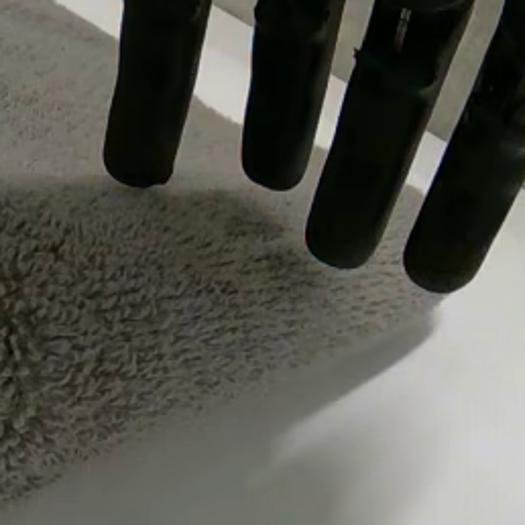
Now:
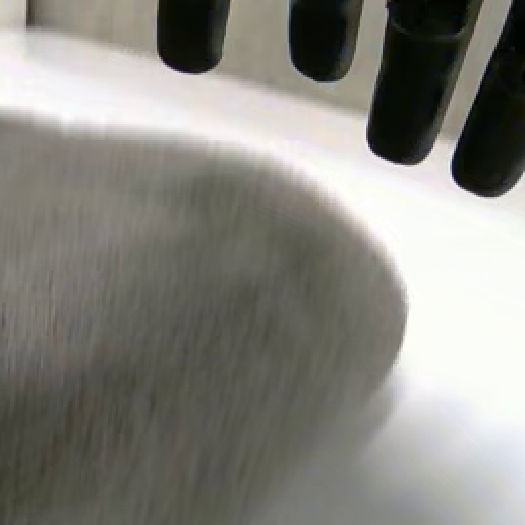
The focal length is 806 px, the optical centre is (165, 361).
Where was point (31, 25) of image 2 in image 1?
out of view
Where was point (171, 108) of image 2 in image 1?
out of view
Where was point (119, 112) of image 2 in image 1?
out of view
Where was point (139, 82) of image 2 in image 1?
out of view
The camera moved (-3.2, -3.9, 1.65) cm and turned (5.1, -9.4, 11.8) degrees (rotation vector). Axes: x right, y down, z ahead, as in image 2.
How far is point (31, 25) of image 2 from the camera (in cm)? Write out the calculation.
Same point in image 1: out of view, so can't triangulate
Depth by eye ~ 90.2 cm
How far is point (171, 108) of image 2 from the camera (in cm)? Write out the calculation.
Same point in image 1: out of view, so can't triangulate
Depth by eye ~ 64.0 cm
